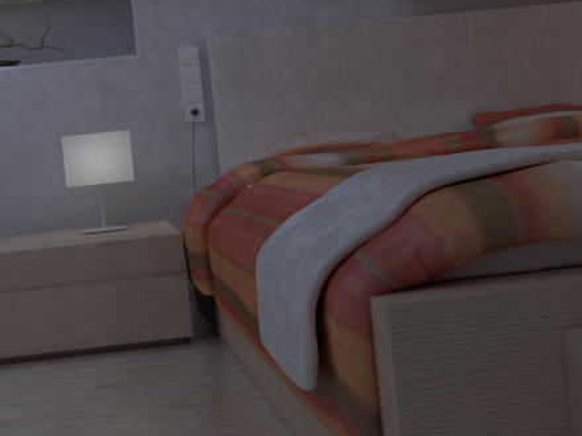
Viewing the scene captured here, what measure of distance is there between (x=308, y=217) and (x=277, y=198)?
594 millimetres

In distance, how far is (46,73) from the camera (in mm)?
4316

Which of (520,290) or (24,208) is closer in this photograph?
(520,290)

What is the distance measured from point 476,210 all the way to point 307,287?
264 mm

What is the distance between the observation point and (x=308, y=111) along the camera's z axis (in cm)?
439

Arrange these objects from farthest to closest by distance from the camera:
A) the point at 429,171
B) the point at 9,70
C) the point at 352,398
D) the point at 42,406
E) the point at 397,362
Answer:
1. the point at 9,70
2. the point at 42,406
3. the point at 429,171
4. the point at 352,398
5. the point at 397,362

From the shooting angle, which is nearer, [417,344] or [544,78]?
[417,344]

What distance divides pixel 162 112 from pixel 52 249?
110cm

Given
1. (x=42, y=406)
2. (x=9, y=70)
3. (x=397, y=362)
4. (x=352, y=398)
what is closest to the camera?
(x=397, y=362)

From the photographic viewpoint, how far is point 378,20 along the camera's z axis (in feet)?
14.5

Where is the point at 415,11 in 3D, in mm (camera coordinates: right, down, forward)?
(484, -802, 4546)

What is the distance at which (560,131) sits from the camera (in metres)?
3.47

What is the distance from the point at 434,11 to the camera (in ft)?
15.0

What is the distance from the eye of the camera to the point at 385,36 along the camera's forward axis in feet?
14.5

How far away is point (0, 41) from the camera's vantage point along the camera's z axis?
4.57m

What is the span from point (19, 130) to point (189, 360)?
1.48 m

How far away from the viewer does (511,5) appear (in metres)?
4.61

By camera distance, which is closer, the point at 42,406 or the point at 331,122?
the point at 42,406

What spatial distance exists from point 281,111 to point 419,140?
0.90m

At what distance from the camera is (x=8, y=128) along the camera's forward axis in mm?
4302

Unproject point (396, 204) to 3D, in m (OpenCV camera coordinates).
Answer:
(0.15, -0.02, 1.66)

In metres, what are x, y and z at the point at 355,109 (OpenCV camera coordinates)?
(0.24, -0.41, 4.42)

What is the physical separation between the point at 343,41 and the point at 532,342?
3032 millimetres
